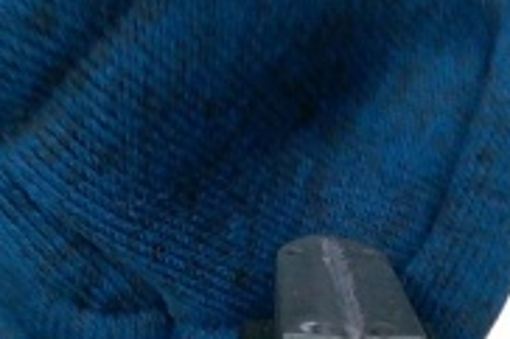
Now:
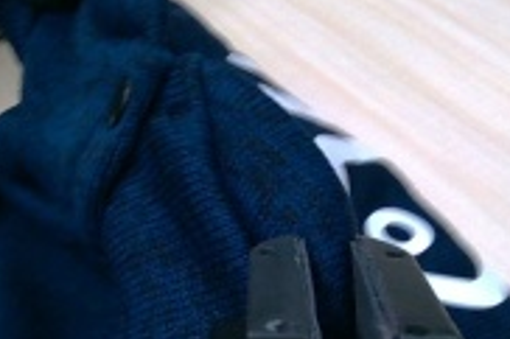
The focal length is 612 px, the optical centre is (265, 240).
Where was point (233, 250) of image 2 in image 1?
moved
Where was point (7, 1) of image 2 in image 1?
moved
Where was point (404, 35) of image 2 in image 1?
out of view
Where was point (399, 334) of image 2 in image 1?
on the gripper
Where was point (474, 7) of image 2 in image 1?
out of view
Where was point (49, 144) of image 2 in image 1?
moved
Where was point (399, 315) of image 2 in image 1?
on the gripper
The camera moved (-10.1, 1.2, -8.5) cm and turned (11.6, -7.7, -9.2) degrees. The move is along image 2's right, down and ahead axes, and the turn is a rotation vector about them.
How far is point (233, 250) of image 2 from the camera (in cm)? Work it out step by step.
Same point in image 1: it moved, so can't triangulate
Estimated depth ≈ 10.2 cm
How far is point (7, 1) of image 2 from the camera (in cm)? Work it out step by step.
Same point in image 1: it moved, so can't triangulate
Estimated depth ≈ 17.1 cm
